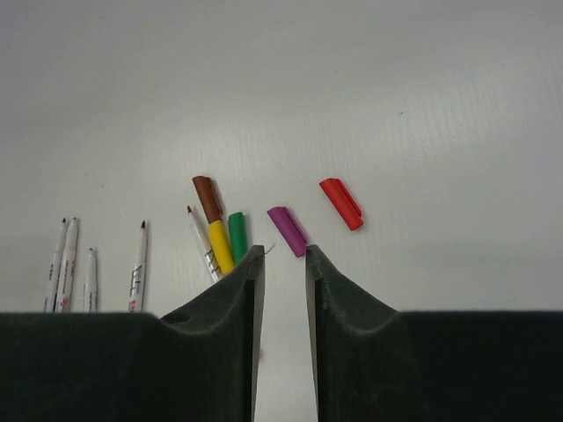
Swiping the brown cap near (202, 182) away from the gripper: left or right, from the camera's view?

left

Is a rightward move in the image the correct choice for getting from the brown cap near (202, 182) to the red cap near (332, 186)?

yes

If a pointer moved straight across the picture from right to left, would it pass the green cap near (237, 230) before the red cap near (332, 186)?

no

